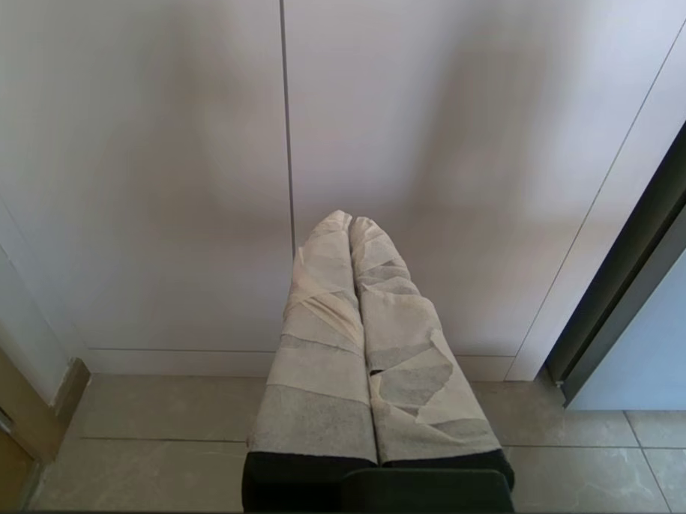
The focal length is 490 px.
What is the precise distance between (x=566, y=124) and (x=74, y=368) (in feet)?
3.368

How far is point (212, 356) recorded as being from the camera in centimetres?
104.9

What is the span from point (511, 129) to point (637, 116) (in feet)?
0.532

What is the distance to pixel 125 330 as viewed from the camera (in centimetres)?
96.9

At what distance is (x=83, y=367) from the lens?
3.474ft

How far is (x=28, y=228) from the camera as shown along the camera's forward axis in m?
0.760

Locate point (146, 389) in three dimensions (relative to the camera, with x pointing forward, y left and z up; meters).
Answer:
(1.077, 0.441, -0.295)

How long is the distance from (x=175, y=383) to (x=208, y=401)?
0.300ft

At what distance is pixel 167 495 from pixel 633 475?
90.7 centimetres

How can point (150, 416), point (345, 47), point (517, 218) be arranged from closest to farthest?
point (345, 47) < point (517, 218) < point (150, 416)

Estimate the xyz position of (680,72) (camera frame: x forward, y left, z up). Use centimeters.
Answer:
(64.3, -41.2, 22.7)

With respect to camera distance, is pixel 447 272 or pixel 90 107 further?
pixel 447 272

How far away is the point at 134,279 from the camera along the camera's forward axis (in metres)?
0.864

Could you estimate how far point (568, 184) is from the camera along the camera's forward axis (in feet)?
2.490

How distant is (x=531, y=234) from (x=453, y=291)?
0.556 feet

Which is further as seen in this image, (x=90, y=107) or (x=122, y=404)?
(x=122, y=404)

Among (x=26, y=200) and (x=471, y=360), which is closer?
(x=26, y=200)

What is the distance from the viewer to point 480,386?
3.727 feet

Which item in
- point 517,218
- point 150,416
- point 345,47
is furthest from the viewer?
point 150,416

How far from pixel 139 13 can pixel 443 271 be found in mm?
604

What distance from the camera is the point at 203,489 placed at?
0.936 metres

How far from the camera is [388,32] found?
583 millimetres

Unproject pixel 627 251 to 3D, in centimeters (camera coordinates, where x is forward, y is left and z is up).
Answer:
(86.8, -47.3, 0.9)
